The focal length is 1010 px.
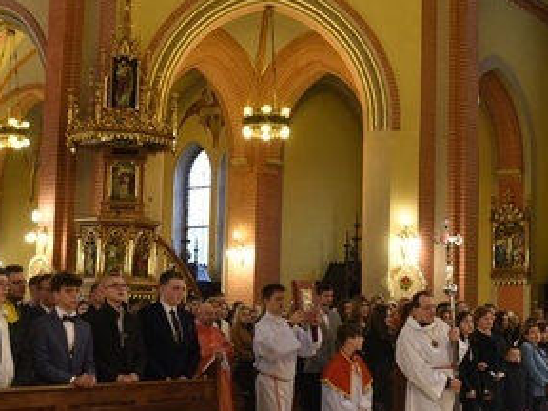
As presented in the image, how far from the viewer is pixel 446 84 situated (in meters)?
15.9

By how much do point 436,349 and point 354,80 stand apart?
8.80 metres

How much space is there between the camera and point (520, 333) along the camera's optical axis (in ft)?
36.9

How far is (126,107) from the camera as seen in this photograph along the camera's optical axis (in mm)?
15034

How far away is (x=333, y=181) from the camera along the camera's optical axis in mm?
21333

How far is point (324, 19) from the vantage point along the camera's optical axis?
52.8 feet

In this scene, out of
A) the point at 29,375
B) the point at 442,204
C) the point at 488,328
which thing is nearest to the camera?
the point at 29,375

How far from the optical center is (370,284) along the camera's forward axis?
1524 cm

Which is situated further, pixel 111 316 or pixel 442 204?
pixel 442 204

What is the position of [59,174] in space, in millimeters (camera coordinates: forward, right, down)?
(15786, -3232, -468)

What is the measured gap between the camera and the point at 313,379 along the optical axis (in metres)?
10.3

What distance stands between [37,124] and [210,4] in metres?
11.7

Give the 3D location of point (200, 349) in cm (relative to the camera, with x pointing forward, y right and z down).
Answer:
(875, -62, 124)

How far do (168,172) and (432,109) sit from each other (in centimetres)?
735

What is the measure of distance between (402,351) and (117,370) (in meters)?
2.21

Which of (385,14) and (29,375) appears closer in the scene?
(29,375)

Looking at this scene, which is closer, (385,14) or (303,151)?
(385,14)

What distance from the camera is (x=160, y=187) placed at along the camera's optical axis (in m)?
16.0

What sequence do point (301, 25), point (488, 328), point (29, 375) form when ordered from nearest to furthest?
point (29, 375)
point (488, 328)
point (301, 25)

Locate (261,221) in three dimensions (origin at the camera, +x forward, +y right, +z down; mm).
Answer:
(19779, -221, 321)

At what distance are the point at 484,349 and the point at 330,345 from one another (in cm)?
159

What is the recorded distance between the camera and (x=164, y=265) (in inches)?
626

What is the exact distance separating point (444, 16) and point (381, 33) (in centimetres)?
110
